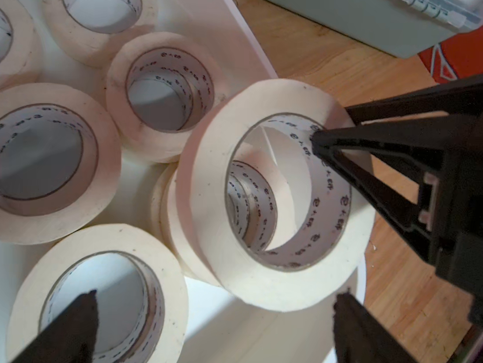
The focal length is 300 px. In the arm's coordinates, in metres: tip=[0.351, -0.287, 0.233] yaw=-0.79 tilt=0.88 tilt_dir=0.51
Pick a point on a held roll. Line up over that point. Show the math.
Held roll: pixel (274, 286)
Going straight down, the gripper lands at: (149, 281)
Error right in the image ≈ 0.054 m
Error up in the image ≈ 0.002 m
Image right, in the arm's axes = (cos(yaw), sin(yaw)) = (cos(-0.79), sin(-0.79)) = (0.704, -0.710)
Image up, in the arm's axes = (-sin(yaw), cos(yaw)) = (0.710, 0.704)
Move = error right · image right + error up · image up = 0.054 · (0.704, -0.710) + 0.002 · (0.710, 0.704) = (0.039, -0.037) m
New position = tip + move = (0.351, -0.287) + (0.039, -0.037) = (0.390, -0.324) m
Length of the move = √(0.039² + (-0.037)²) = 0.054 m
Lined up to begin with (within 0.02 m)? 0.054 ≥ 0.02, so no
